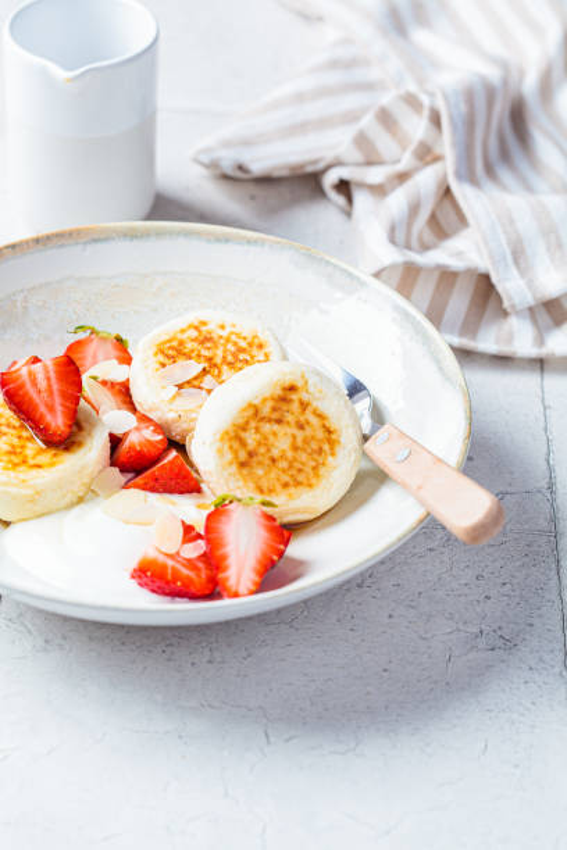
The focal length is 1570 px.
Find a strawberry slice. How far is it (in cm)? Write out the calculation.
Position in the image: (243, 546)
Edges: (241, 595), (245, 504)
Size in pixels = √((245 − 241)² + (595 − 504)²) = 91 px
True size ≈ 3.3 cm
Depth = focal length × true size / size in pixels = 1570 × 3.3 / 91 = 56.9 cm
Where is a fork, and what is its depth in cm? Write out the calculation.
Position in the image: (418, 465)
Edges: (300, 345), (492, 536)
Size in pixels = √((492 − 300)² + (536 − 345)²) = 271 px
True size ≈ 9.9 cm
Depth = focal length × true size / size in pixels = 1570 × 9.9 / 271 = 57.4 cm
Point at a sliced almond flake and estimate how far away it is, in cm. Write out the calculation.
Position in the image: (131, 507)
Edges: (104, 502), (159, 514)
Size in pixels = √((159 − 104)² + (514 − 502)²) = 56 px
True size ≈ 2.1 cm
Depth = focal length × true size / size in pixels = 1570 × 2.1 / 56 = 58.9 cm
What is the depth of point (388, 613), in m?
0.613
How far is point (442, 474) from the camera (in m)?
0.574
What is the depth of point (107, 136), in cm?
74.6
